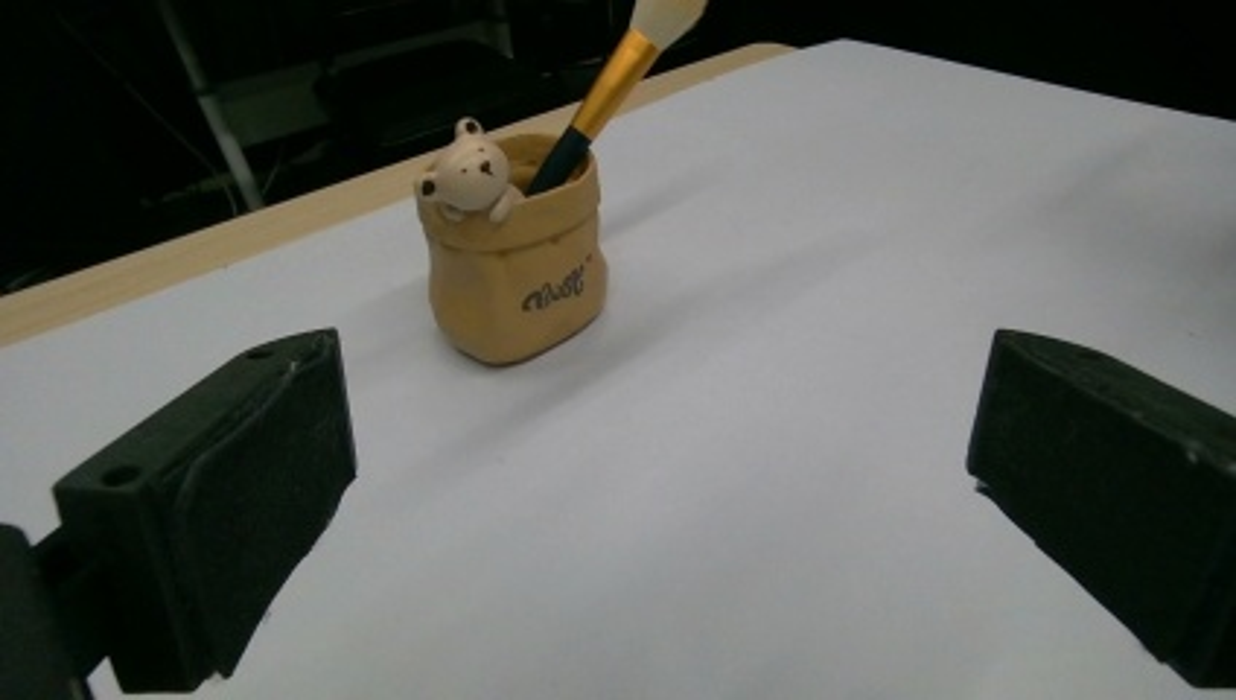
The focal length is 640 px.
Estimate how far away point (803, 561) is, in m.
0.210
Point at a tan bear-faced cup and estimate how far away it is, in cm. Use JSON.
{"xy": [517, 261], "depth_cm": 25.7}
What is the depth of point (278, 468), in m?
0.072
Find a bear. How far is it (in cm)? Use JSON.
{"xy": [464, 182], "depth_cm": 22.5}
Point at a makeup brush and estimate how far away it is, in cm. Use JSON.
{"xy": [642, 51], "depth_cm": 26.1}
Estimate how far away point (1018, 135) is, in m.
0.450
